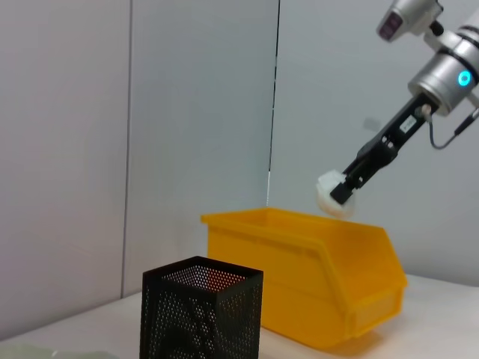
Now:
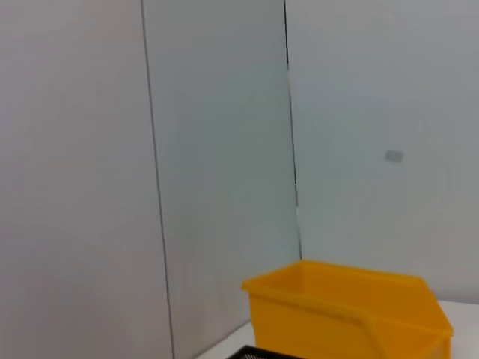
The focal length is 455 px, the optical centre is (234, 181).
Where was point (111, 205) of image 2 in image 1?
[75, 110]
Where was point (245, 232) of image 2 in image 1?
[214, 178]
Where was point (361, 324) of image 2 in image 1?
[318, 256]
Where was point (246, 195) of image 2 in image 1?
[219, 141]
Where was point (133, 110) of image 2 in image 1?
[111, 16]
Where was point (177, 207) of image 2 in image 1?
[146, 132]
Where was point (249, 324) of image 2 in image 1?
hidden
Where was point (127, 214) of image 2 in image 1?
[91, 124]
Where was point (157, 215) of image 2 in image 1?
[123, 134]
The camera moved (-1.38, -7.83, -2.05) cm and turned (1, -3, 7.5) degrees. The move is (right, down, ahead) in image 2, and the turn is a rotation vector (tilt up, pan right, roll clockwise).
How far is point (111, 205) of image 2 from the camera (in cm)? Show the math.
Same point in image 1: (75, 110)
Lens distortion: small
Corrected for the turn = (75, 110) rotated by (-1, 3, -7.5) degrees = (94, 139)
Shift in y = 139 - 205 = -66 px
Pixels from centre = 139 - 181 = -42 px
Depth = (focal length * move down - pixels from centre * move ahead) / shift = (455 * (-7.83) - (-42) * (-2.05)) / (-66) = (-3562.65 - 86.1) / (-66) = -3648.75 / (-66) = 55.3 cm
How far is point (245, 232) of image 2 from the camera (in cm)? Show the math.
Same point in image 1: (214, 178)
Lens distortion: small
Corrected for the turn = (214, 178) rotated by (-1, 3, -7.5) degrees = (238, 187)
Shift in y = 187 - 232 = -45 px
Pixels from centre = 187 - 181 = 6 px
Depth = (focal length * move down - pixels from centre * move ahead) / shift = (455 * (-7.83) - 6 * (-2.05)) / (-45) = (-3562.65 - (-12.3)) / (-45) = -3550.35 / (-45) = 78.9 cm
